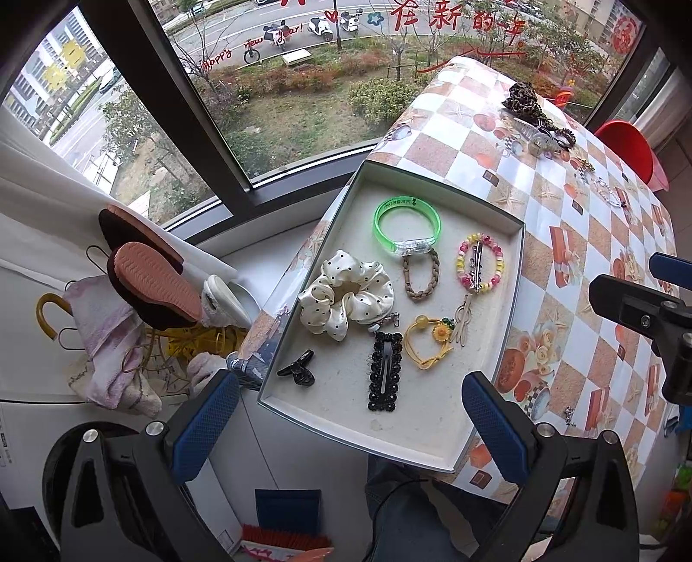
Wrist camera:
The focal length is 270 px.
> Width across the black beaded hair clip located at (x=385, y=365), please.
Around 3 cm.
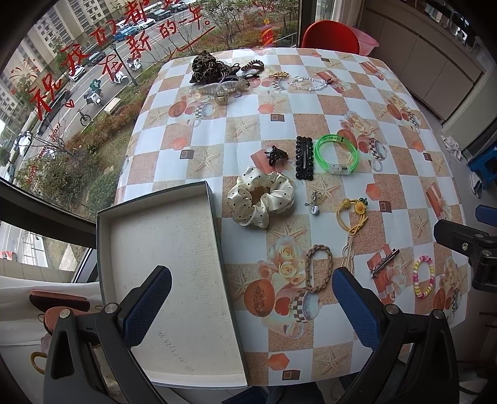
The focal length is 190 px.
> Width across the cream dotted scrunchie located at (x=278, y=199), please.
Around 6 cm.
